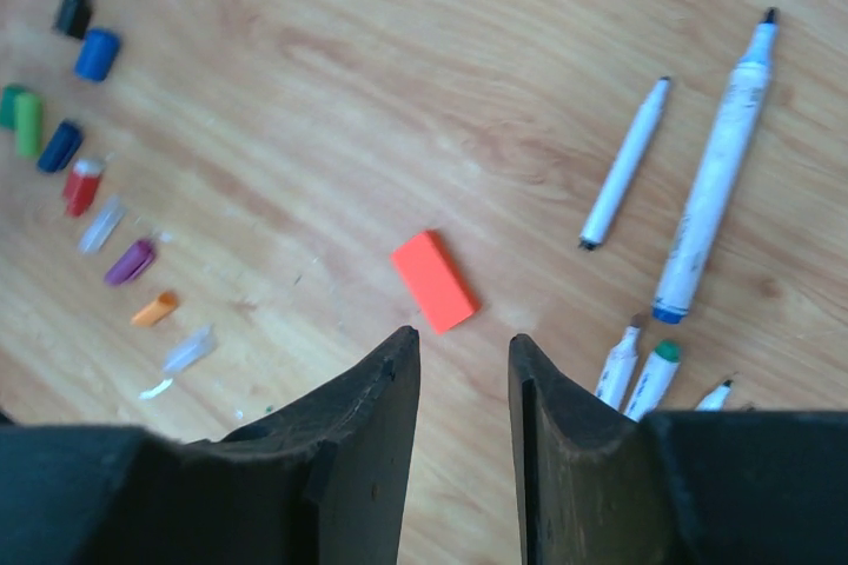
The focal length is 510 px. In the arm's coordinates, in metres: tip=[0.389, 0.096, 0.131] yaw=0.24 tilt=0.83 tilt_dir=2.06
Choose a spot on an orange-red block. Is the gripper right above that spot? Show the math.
Orange-red block: at (423, 261)
Going straight down, the gripper lands at: (533, 297)
Gap right in the picture ≈ -0.055 m
Gap up in the picture ≈ 0.019 m
Picture right, in the arm's axes = (cos(yaw), sin(yaw)) = (cos(0.24), sin(0.24)) = (0.971, 0.238)
Picture up, in the arm's axes = (-sin(yaw), cos(yaw)) = (-0.238, 0.971)
Move = gap right × picture right + gap up × picture up = -0.055 × (0.971, 0.238) + 0.019 × (-0.238, 0.971) = (-0.058, 0.005) m
Target = tip + move = (0.389, 0.096) + (-0.058, 0.005) = (0.331, 0.101) m
Distance to move = √((-0.058)² + 0.005²) = 0.058 m
Lined up (within 0.02 m)? 0.058 ≥ 0.02, so no
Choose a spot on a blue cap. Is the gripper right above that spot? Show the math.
Blue cap: at (100, 47)
Going straight down, the gripper lands at: (533, 297)
Gap right in the picture ≈ -0.273 m
Gap up in the picture ≈ 0.152 m
Picture right, in the arm's axes = (cos(yaw), sin(yaw)) = (cos(0.24), sin(0.24)) = (0.971, 0.238)
Picture up, in the arm's axes = (-sin(yaw), cos(yaw)) = (-0.238, 0.971)
Move = gap right × picture right + gap up × picture up = -0.273 × (0.971, 0.238) + 0.152 × (-0.238, 0.971) = (-0.301, 0.083) m
Target = tip + move = (0.389, 0.096) + (-0.301, 0.083) = (0.088, 0.179) m
Distance to move = √((-0.301)² + 0.083²) = 0.312 m
Lined up (within 0.02 m)? 0.312 ≥ 0.02, so no
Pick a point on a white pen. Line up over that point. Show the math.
White pen: at (648, 114)
Going straight down, the gripper lands at: (533, 297)
Gap right in the picture ≈ 0.055 m
Gap up in the picture ≈ 0.085 m
Picture right, in the arm's axes = (cos(yaw), sin(yaw)) = (cos(0.24), sin(0.24)) = (0.971, 0.238)
Picture up, in the arm's axes = (-sin(yaw), cos(yaw)) = (-0.238, 0.971)
Move = gap right × picture right + gap up × picture up = 0.055 × (0.971, 0.238) + 0.085 × (-0.238, 0.971) = (0.033, 0.096) m
Target = tip + move = (0.389, 0.096) + (0.033, 0.096) = (0.422, 0.192) m
Distance to move = √(0.033² + 0.096²) = 0.102 m
Lined up to begin with (within 0.02 m)? 0.102 ≥ 0.02, so no
